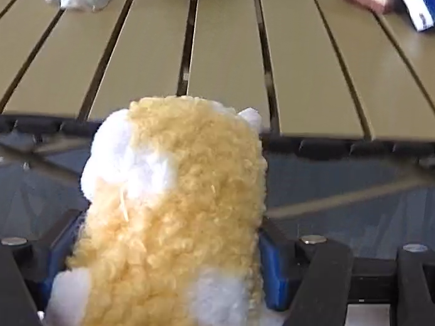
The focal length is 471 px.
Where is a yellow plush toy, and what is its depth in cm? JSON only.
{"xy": [168, 238], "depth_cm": 10.8}
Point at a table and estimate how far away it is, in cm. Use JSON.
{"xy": [231, 56], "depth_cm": 35.2}
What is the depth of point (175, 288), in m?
0.102
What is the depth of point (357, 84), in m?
0.321
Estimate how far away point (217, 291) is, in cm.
10.3
